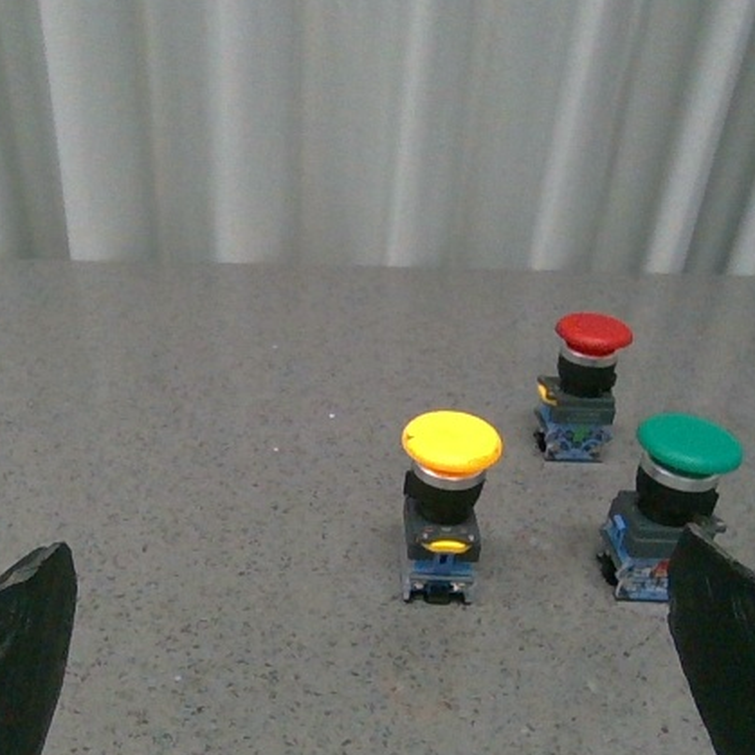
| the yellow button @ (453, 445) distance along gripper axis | 15 cm. |
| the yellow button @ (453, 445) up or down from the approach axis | Down. |
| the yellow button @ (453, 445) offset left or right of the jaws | 5 cm to the right. |
